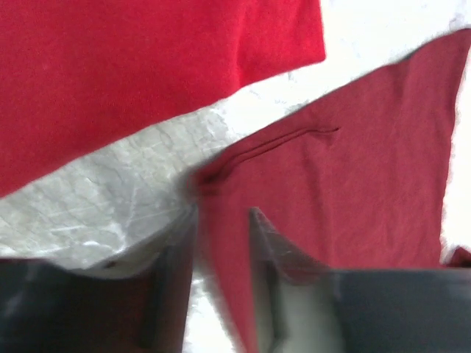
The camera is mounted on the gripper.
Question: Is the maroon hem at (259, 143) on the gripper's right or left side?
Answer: Right

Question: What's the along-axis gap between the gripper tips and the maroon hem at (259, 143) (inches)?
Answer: 2.7 in

